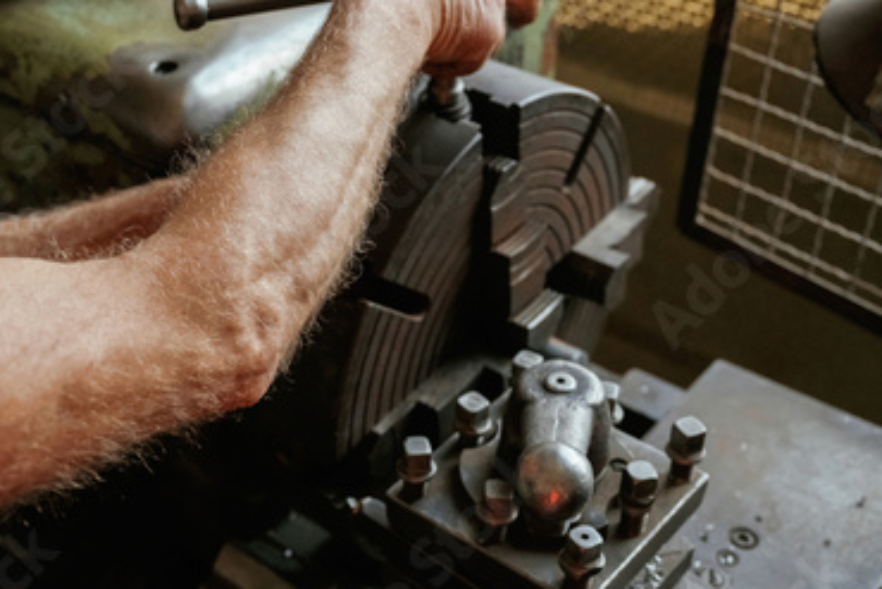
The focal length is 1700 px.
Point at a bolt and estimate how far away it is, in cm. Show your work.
Location: (637, 497)
Endpoints: (628, 535), (644, 461)
Apparent size = sqrt((644 - 628)**2 + (535 - 461)**2) = 76 px
Actual size ~ 4.6 cm
Distance from the camera = focal length * actual size / apparent size = 1700 * 4.6 / 76 = 102.9 cm
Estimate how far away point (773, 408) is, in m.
1.407
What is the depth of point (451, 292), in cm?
129.0
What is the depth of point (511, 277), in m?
1.291
